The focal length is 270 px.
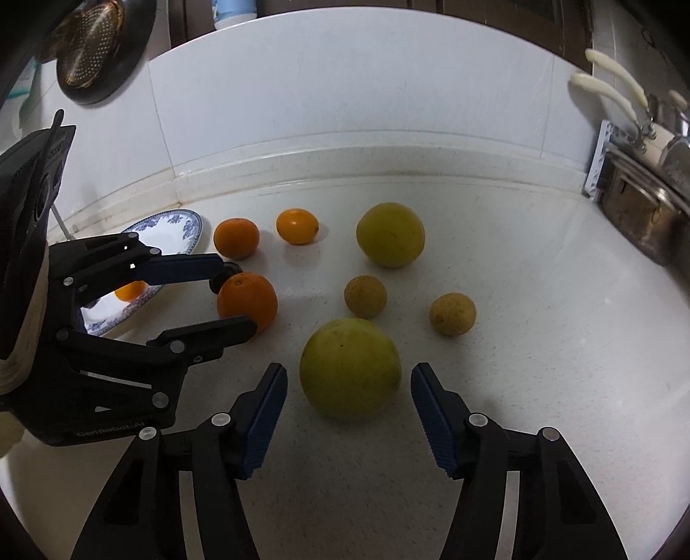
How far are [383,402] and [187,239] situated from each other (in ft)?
0.792

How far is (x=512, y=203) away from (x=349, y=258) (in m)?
0.237

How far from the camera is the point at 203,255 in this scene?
0.477 ft

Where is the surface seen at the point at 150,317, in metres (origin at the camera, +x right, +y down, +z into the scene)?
(-0.163, 0.018, 0.174)

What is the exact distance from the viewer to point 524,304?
0.542 ft

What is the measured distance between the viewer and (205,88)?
0.221 metres

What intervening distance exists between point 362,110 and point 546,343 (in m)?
0.316

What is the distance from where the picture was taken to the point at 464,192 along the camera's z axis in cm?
29.5

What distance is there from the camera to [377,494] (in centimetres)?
9.4

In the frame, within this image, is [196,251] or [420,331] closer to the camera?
[420,331]

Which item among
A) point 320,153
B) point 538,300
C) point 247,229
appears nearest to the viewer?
point 538,300

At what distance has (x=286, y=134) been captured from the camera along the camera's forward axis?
290mm

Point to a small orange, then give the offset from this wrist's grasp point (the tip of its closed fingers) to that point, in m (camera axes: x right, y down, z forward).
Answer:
(130, 291), offset (-0.193, -0.040, 0.047)

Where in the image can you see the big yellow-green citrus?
(350, 368)

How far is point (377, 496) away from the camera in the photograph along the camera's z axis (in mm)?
93

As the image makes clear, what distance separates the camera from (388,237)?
0.170 meters

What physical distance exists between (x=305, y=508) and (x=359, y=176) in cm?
34.7

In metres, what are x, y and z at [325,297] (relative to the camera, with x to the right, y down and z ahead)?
(-0.016, 0.002, 0.180)

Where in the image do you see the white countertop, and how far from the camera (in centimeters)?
(539, 345), 14.0 centimeters

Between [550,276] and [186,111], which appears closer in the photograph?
[550,276]
